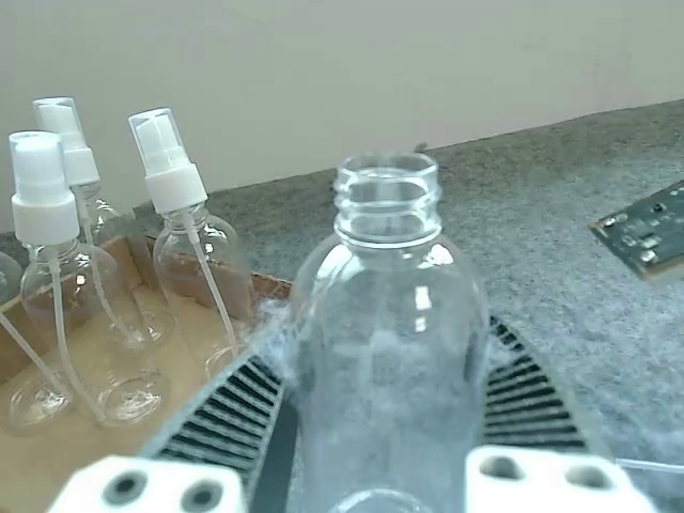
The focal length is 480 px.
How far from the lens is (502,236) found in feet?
1.182

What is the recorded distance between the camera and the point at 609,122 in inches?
20.25

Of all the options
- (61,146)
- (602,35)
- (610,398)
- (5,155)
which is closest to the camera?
(61,146)

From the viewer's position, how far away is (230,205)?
440 millimetres

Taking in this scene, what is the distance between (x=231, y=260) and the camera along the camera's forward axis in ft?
0.762

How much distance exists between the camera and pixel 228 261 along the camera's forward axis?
231mm

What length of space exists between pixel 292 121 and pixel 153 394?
0.887 ft

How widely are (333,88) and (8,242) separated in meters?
0.319

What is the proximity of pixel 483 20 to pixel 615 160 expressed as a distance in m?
0.174

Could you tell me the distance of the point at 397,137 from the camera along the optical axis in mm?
475

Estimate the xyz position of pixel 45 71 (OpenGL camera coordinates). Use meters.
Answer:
(-0.228, 0.141, -0.372)

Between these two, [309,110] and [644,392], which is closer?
[644,392]

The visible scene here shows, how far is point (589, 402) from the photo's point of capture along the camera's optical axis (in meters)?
0.238

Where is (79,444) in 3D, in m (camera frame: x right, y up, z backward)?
(-0.133, -0.096, -0.245)

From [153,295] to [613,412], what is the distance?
0.287m

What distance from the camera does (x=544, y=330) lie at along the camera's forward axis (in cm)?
28.0

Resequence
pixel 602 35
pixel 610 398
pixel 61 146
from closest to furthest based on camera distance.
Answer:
pixel 61 146 → pixel 610 398 → pixel 602 35

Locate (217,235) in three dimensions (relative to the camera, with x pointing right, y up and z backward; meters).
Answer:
(-0.059, 0.009, -0.228)

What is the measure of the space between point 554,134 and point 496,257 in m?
0.231

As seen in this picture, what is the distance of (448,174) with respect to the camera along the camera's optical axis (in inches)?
17.67

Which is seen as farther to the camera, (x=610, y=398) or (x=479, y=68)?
(x=479, y=68)

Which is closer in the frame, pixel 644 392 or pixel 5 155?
pixel 644 392

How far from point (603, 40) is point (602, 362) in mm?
369
